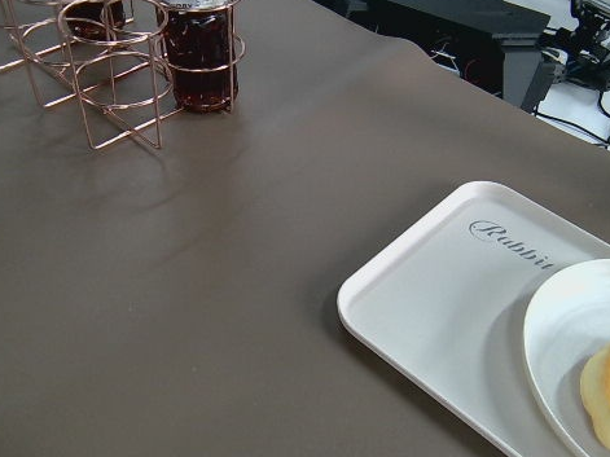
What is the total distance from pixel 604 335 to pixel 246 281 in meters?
0.270

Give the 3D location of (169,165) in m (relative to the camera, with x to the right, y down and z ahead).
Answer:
(-0.124, -0.058, 0.546)

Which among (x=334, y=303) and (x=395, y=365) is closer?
(x=395, y=365)

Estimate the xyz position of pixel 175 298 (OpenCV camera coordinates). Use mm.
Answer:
(-97, 52, 443)

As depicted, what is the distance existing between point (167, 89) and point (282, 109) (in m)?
0.121

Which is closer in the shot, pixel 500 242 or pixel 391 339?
pixel 391 339

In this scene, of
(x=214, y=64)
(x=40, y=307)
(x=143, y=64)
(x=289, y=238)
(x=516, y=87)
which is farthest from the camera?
(x=516, y=87)

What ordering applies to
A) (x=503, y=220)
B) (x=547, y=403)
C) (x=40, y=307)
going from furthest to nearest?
(x=503, y=220)
(x=40, y=307)
(x=547, y=403)

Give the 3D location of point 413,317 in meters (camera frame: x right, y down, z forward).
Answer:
(0.081, 0.067, 0.445)

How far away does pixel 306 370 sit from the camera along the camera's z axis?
1.339ft

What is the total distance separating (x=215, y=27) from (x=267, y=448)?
14.33 inches

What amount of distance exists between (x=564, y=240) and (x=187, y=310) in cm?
32.1

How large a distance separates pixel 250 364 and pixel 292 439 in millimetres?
61

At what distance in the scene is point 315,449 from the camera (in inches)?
14.54

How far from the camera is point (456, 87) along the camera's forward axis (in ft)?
2.209

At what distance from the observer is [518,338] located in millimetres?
440

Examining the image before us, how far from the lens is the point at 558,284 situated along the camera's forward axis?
449 millimetres

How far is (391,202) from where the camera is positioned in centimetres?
53.5

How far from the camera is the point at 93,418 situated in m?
0.372

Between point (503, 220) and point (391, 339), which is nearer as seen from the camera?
point (391, 339)

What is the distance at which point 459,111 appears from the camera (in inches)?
25.25

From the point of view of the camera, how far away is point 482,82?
784mm

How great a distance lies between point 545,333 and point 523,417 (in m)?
0.073
